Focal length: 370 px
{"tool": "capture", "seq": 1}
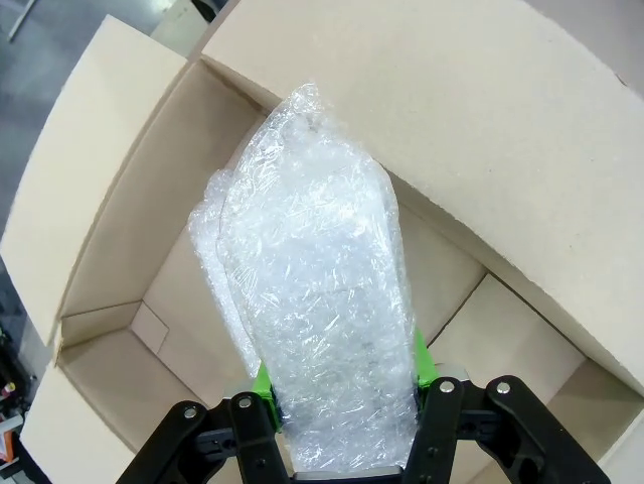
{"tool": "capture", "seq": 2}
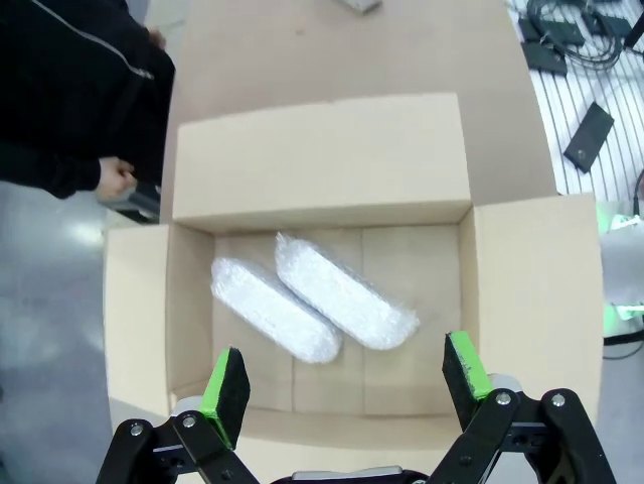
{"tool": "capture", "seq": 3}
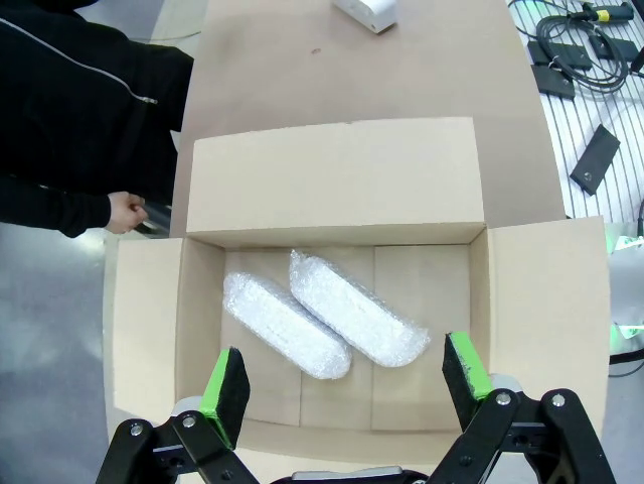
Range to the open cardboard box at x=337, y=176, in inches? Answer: I'd estimate 15.4 inches.
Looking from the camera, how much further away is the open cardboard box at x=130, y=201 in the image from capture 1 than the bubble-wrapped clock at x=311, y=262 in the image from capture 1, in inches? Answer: Roughly 4.8 inches farther from the camera.
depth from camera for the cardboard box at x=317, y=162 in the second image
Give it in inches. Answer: Looks like 15.1 inches.
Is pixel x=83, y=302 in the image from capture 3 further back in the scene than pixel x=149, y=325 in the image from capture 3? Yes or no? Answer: yes
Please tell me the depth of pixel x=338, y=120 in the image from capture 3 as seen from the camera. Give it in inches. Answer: Pixel x=338, y=120 in the image from capture 3 sits about 20.6 inches away.
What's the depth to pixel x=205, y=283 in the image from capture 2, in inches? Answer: Around 19.1 inches.
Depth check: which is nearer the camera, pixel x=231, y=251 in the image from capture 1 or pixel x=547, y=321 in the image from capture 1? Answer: pixel x=231, y=251 in the image from capture 1
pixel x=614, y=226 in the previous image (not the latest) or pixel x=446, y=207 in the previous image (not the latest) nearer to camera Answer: Pixel x=446, y=207 in the previous image (not the latest) is closer to the camera.
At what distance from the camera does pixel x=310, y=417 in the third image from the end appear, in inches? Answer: Depth: 4.5 inches.
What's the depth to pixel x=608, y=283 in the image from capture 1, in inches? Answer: The camera is 5.6 inches from pixel x=608, y=283 in the image from capture 1.
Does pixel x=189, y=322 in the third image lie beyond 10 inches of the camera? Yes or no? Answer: yes
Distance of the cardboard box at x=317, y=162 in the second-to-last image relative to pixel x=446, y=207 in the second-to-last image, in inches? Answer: roughly 5.8 inches
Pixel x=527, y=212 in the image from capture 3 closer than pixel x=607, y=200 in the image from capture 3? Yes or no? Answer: yes
